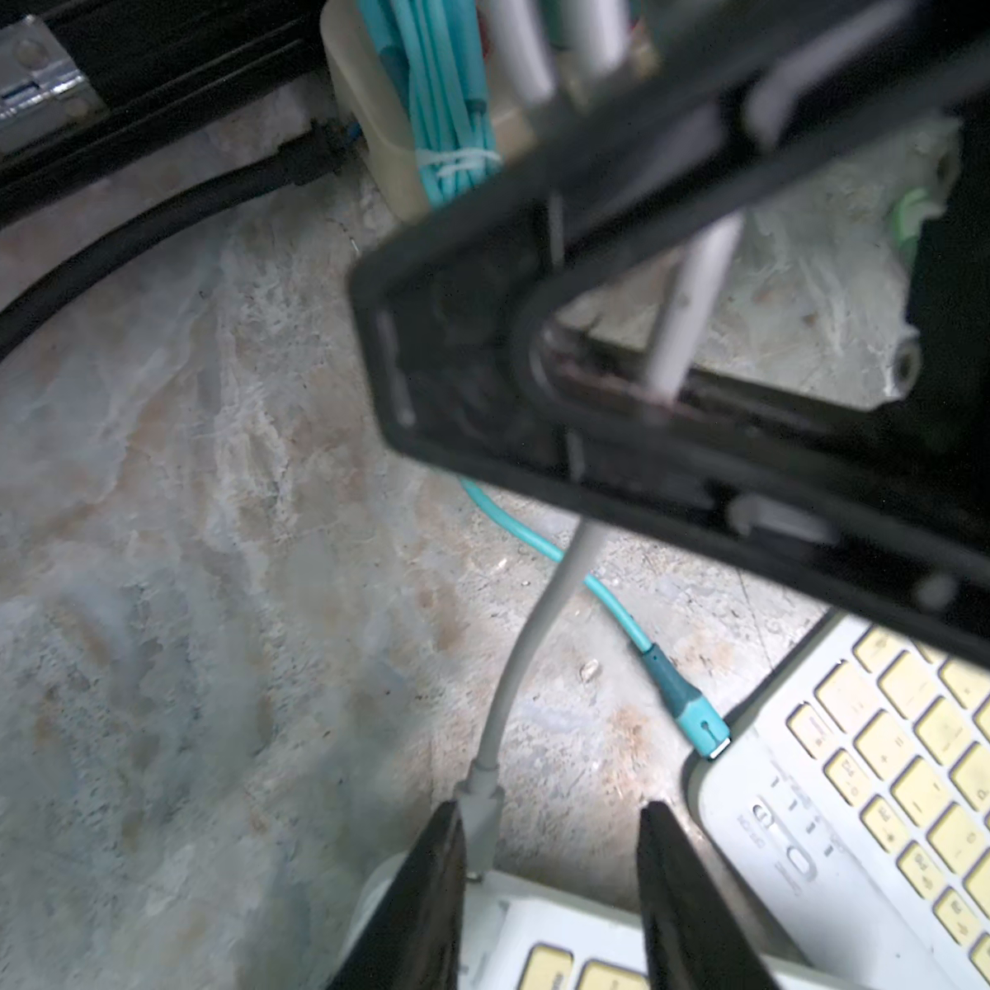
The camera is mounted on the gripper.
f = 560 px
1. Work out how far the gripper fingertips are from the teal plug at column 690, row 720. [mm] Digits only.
72
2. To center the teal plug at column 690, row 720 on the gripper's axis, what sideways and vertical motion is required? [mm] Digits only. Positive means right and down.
39, 32
